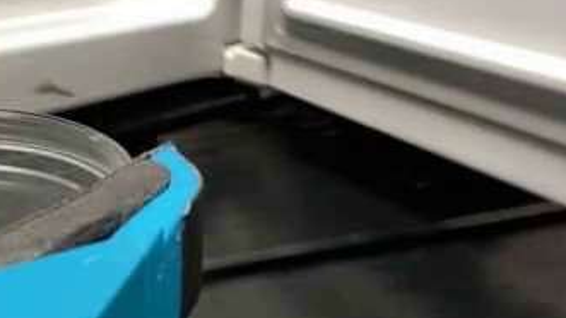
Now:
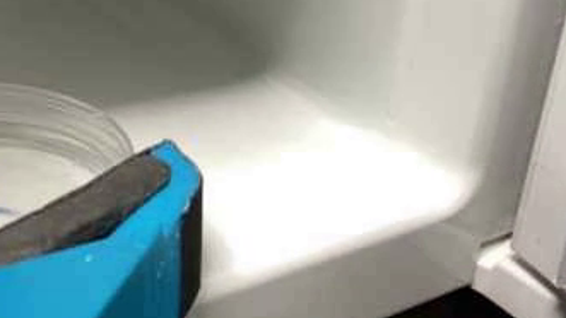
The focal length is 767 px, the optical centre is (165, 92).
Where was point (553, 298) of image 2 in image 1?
[261, 58]
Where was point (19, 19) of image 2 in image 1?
out of view
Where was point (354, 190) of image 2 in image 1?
[150, 10]
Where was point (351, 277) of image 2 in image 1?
[151, 48]
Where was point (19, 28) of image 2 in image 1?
out of view
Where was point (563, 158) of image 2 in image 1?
out of view
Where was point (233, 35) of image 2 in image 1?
out of view
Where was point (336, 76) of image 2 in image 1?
out of view
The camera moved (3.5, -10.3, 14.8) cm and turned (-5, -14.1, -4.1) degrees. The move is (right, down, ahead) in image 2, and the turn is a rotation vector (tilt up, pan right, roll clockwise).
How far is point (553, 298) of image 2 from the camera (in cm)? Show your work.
Match in image 1: (261, 58)
Lens distortion: small
Without the rotation = (261, 58) rotated by (5, 14.1, 4.1) degrees = (469, 0)
Parallax in y = 0 - 298 = -298 px
Pixels from centre = 0 - 92 = -92 px
Depth = (focal length * move down - pixels from centre * move ahead) / parallax = (767 * (-10.3) - (-92) * 14.8) / (-298) = (-7900.1 - (-1361.6)) / (-298) = -6538.5 / (-298) = 21.9 cm
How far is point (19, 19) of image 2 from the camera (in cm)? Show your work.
Match in image 1: out of view, so can't triangulate
Depth ~ 37.9 cm
